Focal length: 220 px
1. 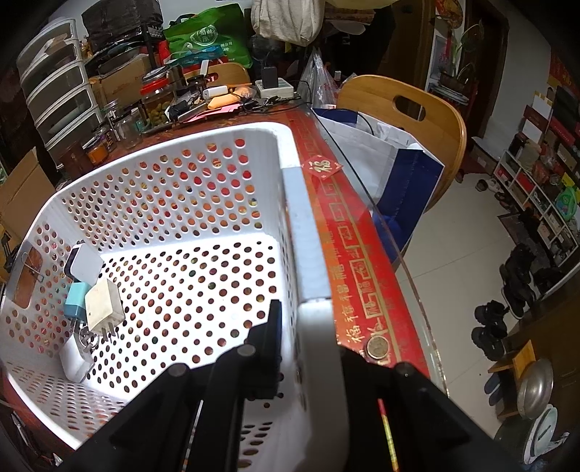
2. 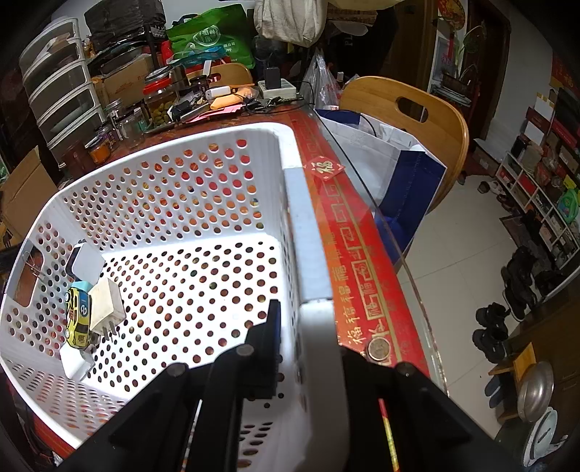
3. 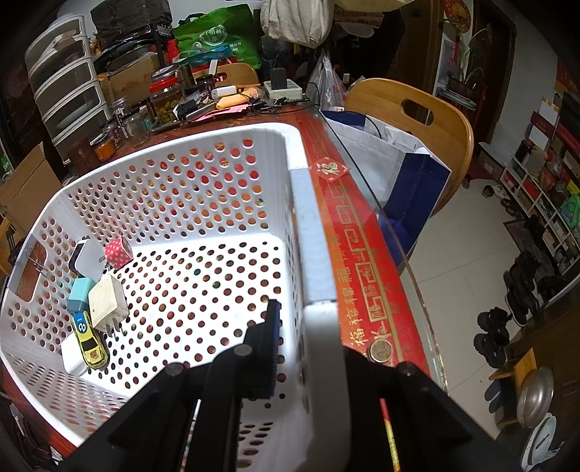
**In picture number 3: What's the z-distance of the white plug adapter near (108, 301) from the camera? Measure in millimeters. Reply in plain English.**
The estimated depth of the white plug adapter near (108, 301) from the camera is 171 mm.

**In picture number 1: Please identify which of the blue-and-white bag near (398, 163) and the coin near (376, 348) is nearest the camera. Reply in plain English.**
Between the blue-and-white bag near (398, 163) and the coin near (376, 348), the one that comes first in depth is the coin.

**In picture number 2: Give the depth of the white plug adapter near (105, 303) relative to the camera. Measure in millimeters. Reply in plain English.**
Seen from the camera, the white plug adapter near (105, 303) lies at a depth of 169 mm.

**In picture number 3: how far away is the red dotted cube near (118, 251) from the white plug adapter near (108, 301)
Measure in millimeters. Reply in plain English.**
Measured in 3D, the distance from the white plug adapter near (108, 301) to the red dotted cube near (118, 251) is 65 mm.

